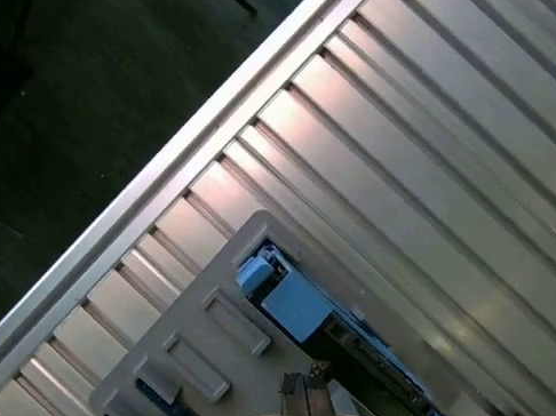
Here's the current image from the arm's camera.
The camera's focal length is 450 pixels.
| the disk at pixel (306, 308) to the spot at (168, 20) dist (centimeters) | 116.9 |
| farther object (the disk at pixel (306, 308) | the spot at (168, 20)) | spot at (168, 20) |
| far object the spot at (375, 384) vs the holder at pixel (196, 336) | holder at pixel (196, 336) |
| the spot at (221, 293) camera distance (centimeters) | 34.5 |
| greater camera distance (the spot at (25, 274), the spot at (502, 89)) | spot at (25, 274) |
